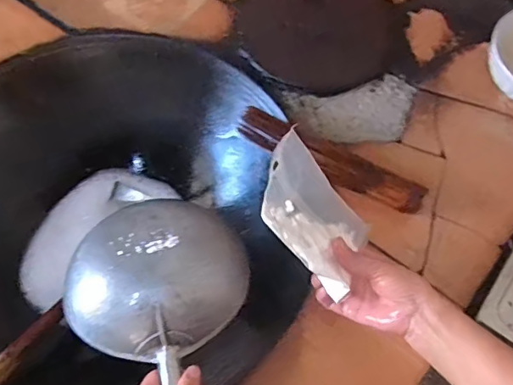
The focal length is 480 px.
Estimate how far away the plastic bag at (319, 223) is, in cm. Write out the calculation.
Edges: (291, 128), (336, 302)
True size ≈ 18.7 cm
Size in pixels = √((336 - 291)² + (302 - 128)²) = 180 px
Distance from the camera = focal length × true size / size in pixels = 480 × 18.7 / 180 = 49.9 cm
